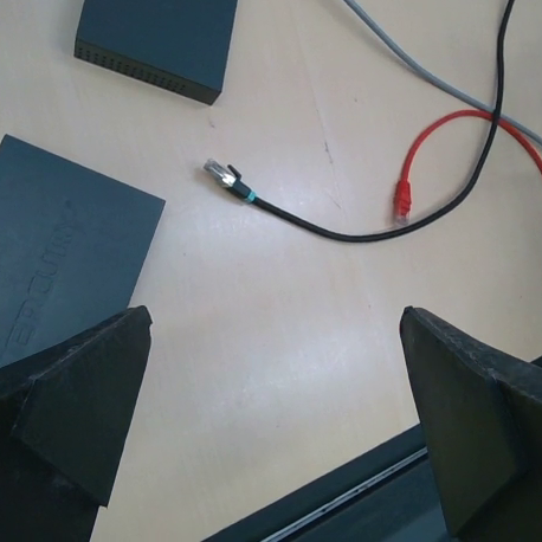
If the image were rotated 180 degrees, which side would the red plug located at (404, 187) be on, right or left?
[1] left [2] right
1
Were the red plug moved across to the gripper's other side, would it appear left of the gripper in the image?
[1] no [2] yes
2
